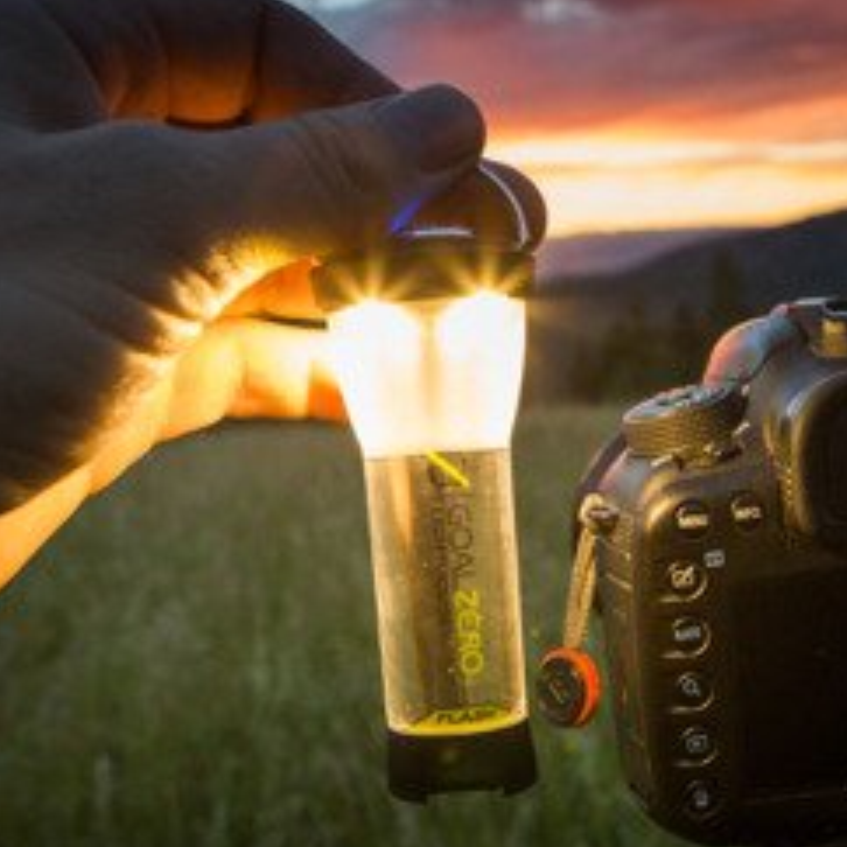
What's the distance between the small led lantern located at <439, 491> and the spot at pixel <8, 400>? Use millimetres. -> About 96 millimetres
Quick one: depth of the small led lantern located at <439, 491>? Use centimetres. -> About 29.3 centimetres
